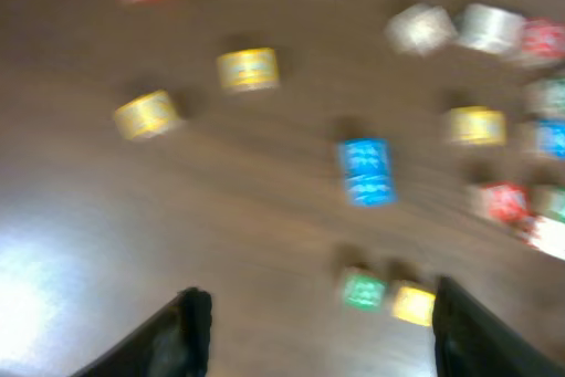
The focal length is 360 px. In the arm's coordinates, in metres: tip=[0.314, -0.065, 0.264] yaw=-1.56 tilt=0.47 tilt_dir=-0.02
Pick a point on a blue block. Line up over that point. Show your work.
Blue block: at (561, 135)
Where the gripper would land: (303, 217)
Error right in the picture ≈ 0.248 m
Error up in the picture ≈ 0.084 m
Picture right, in the arm's axes = (cos(yaw), sin(yaw)) = (cos(-1.56), sin(-1.56)) = (0.011, -1.000)
Picture up, in the arm's axes = (-sin(yaw), cos(yaw)) = (1.000, 0.011)
Move = error right × picture right + error up × picture up = 0.248 × (0.011, -1.000) + 0.084 × (1.000, 0.011) = (0.087, -0.247) m
Target = tip + move = (0.314, -0.065) + (0.087, -0.247) = (0.401, -0.312) m
Length of the move = √(0.087² + (-0.247)²) = 0.262 m
Lined up already (within 0.02 m)? 0.262 ≥ 0.02, so no
